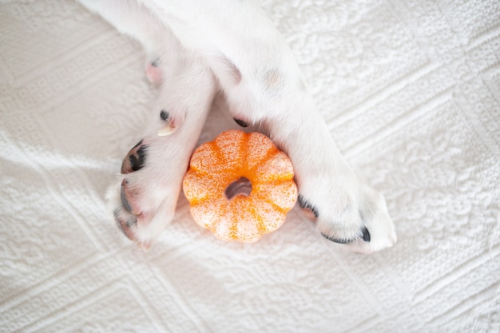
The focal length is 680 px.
(1) The decorative pumpkin at pixel (240,186) width in inches?
Solution: Looks like 2.0in.
(2) how far away is the decorative pumpkin at pixel (240,186) from the camera in this shot
In inches, please.
Solution: The camera is 12.1in from the decorative pumpkin at pixel (240,186).
